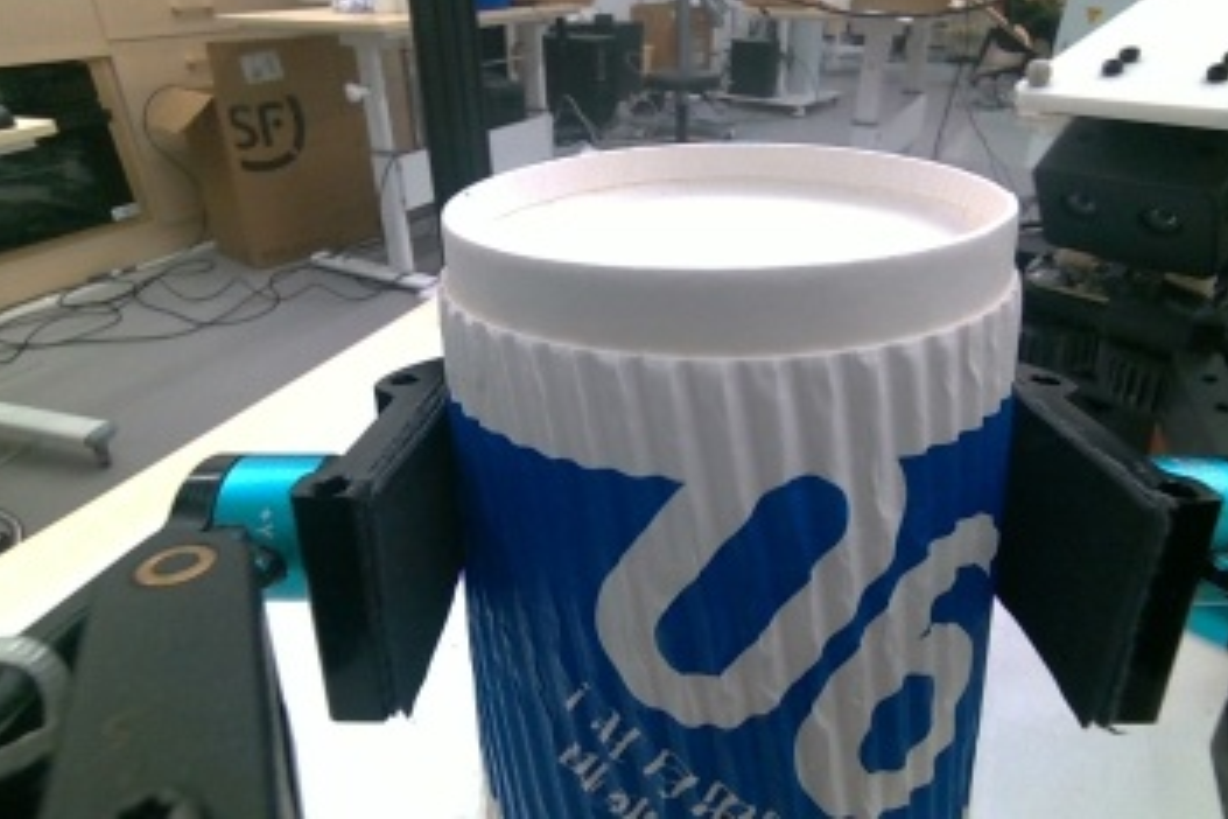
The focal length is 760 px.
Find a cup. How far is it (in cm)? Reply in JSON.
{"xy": [729, 488], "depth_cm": 6.6}
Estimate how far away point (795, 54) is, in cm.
502.3
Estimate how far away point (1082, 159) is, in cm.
17.5
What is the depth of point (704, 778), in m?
0.076
